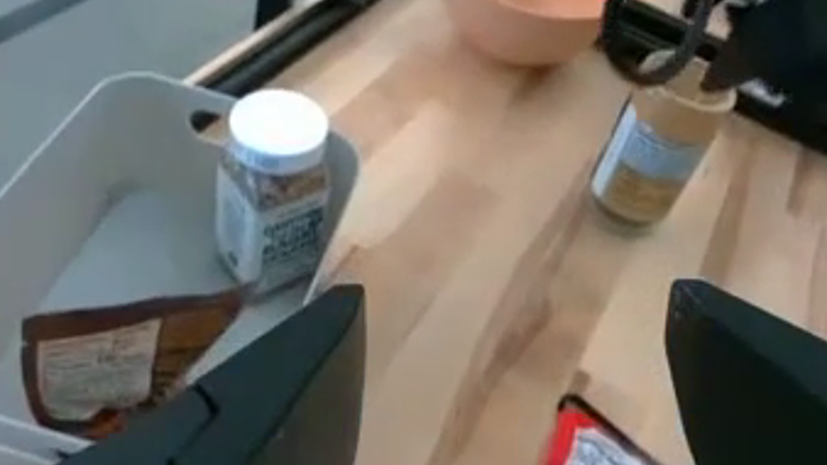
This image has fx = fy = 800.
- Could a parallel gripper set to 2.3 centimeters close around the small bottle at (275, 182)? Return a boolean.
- False
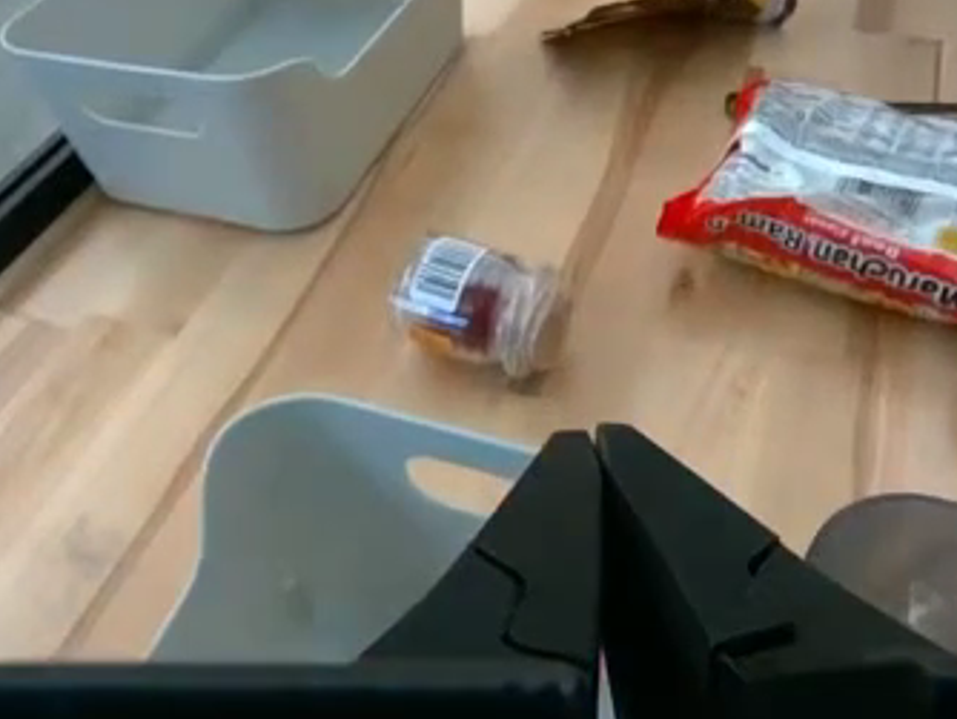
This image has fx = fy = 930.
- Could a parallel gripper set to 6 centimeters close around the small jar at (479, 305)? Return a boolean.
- True
